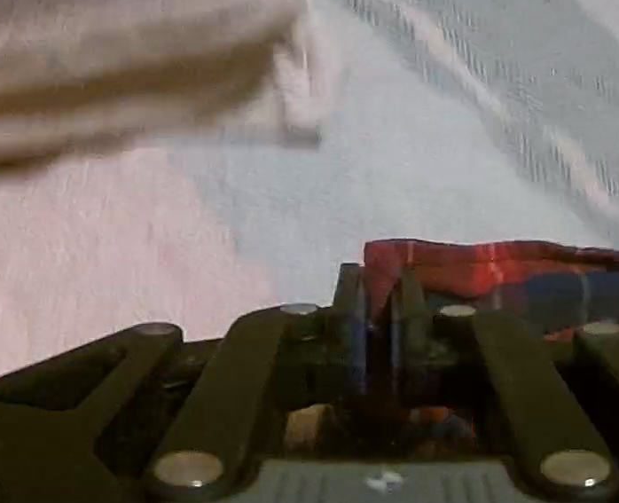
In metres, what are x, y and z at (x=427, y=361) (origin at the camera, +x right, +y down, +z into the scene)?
(0.019, 0.018, 0.105)

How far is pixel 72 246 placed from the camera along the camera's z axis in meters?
0.234

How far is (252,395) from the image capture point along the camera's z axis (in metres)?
0.084

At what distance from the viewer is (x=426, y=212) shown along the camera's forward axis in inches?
12.72

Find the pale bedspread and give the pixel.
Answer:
(490, 19)

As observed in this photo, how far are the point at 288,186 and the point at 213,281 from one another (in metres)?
0.068

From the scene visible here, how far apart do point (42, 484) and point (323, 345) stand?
5.5 cm

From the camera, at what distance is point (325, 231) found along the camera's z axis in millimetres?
290

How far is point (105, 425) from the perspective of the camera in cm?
7.6

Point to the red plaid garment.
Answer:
[535,281]

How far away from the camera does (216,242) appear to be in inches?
10.39

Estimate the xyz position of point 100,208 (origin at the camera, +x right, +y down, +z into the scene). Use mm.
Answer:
(-81, -14, 249)

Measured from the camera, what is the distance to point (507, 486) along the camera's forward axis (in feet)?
0.213

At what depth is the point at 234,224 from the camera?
0.895 ft

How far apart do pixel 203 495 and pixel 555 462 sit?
37mm
